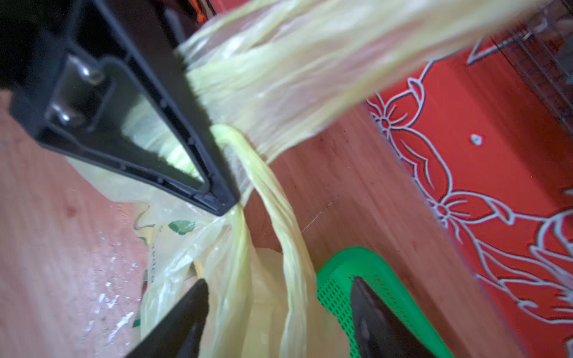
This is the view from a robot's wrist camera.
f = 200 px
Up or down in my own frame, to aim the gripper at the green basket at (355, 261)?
down
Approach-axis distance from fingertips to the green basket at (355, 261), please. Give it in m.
0.163
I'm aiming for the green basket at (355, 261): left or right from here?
right
